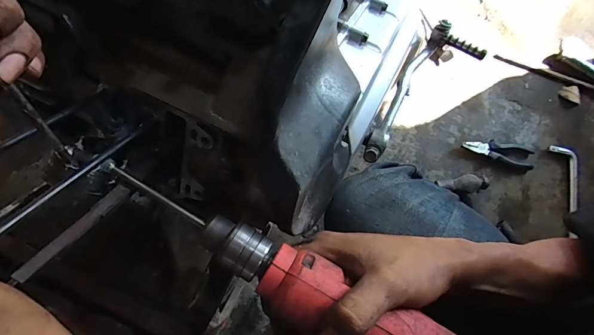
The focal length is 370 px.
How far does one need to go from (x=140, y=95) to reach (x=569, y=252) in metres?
0.41

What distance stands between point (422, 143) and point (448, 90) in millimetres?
173

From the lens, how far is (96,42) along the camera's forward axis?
0.937 feet

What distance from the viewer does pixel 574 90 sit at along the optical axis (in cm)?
81.1

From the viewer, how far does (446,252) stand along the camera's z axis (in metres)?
0.27

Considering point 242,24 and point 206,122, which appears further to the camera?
point 206,122

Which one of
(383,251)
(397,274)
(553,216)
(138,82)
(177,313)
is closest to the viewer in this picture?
(397,274)

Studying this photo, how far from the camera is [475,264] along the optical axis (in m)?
0.27

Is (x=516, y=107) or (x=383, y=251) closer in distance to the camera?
(x=383, y=251)

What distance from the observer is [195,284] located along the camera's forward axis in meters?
0.34

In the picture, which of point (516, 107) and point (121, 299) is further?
point (516, 107)

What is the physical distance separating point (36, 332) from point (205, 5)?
220mm

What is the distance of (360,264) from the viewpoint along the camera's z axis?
0.822ft

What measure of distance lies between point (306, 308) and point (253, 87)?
0.522ft

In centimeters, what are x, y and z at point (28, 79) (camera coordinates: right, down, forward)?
(-23.9, -7.9, 32.9)

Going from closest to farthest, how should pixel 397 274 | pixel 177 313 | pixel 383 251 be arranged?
pixel 397 274, pixel 383 251, pixel 177 313

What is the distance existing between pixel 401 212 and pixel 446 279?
7.8cm

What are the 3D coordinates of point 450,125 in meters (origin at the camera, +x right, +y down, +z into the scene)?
(0.336, -0.092, 0.804)

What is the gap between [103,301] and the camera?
420mm

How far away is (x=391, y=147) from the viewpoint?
2.597ft

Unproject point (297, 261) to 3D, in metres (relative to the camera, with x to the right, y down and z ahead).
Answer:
(0.000, 0.061, 0.240)

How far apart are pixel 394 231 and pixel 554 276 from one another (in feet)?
0.49

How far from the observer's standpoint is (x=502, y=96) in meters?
0.82
